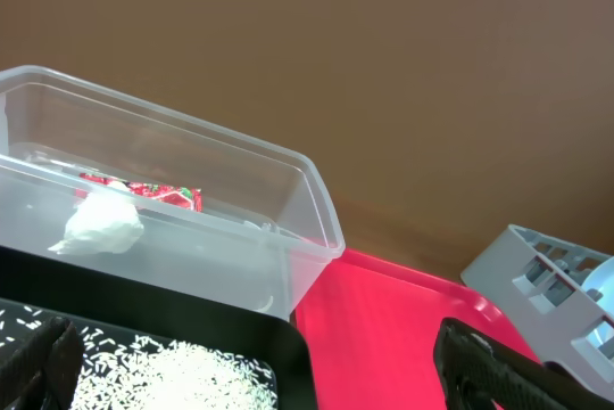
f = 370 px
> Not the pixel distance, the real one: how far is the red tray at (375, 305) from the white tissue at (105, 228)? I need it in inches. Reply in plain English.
The white tissue at (105, 228) lies at a distance from the red tray at (375, 305) of about 12 inches.
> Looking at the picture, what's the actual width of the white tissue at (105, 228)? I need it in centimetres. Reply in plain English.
The white tissue at (105, 228) measures 5 centimetres across.
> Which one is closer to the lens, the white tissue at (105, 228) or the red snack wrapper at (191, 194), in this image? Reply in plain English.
Comparing the white tissue at (105, 228) and the red snack wrapper at (191, 194), the smaller distance from the camera belongs to the white tissue.
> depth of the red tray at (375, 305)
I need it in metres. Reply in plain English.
The distance between the lens and the red tray at (375, 305) is 0.41 metres.
